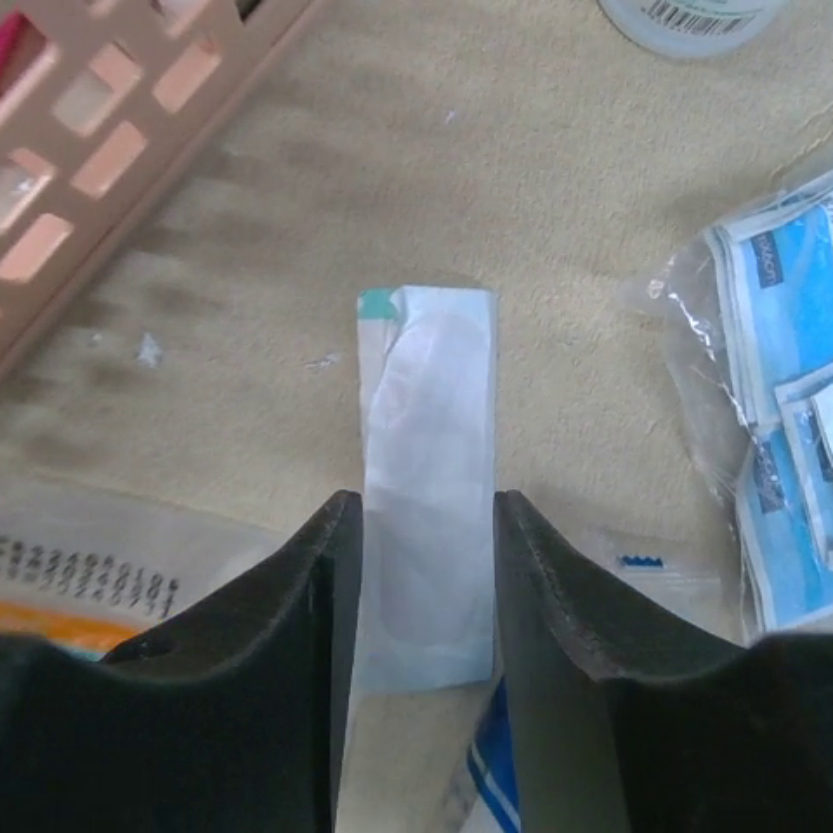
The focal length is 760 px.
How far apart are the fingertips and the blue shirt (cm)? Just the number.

blue shirt not found

Do you have the flat white paper packet in sight? Yes or no?

yes

